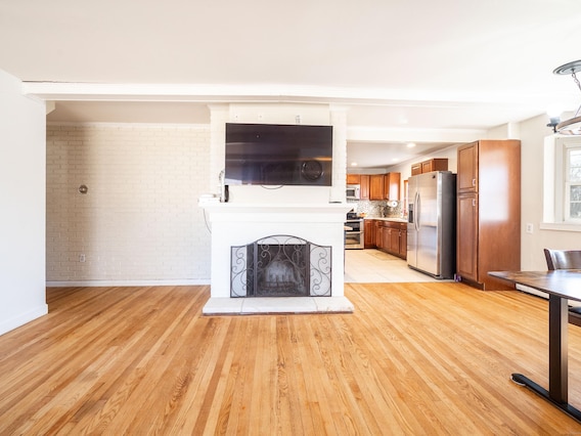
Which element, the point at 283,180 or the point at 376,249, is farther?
the point at 376,249

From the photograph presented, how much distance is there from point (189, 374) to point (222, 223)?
5.73 ft

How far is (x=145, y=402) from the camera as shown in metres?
1.57

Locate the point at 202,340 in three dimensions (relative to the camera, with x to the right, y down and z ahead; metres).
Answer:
(-0.78, 1.06, 2.37)

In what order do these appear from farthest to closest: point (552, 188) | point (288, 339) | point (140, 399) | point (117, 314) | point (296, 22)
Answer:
point (552, 188) → point (117, 314) → point (288, 339) → point (296, 22) → point (140, 399)

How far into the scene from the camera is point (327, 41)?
7.24ft

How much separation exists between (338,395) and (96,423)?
134 cm

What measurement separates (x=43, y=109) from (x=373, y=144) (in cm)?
507

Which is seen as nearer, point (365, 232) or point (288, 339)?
point (288, 339)

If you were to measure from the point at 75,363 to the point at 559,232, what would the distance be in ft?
17.3

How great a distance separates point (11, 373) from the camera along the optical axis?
183 centimetres

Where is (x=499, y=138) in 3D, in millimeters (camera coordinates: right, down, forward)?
(3239, -1235, 4447)

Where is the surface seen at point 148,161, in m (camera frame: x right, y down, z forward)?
(-2.15, -0.86, 4.07)

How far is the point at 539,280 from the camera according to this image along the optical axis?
1.70 m

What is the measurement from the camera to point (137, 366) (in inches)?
76.4

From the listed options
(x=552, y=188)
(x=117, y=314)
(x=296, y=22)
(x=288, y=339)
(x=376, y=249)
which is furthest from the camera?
(x=376, y=249)

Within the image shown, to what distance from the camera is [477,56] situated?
2.46m

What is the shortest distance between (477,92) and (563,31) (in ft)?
3.49

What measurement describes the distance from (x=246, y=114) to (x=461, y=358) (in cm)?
316

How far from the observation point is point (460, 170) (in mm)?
4427

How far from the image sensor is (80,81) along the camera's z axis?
2749 millimetres

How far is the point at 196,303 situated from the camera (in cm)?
331

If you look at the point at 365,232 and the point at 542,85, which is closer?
the point at 542,85
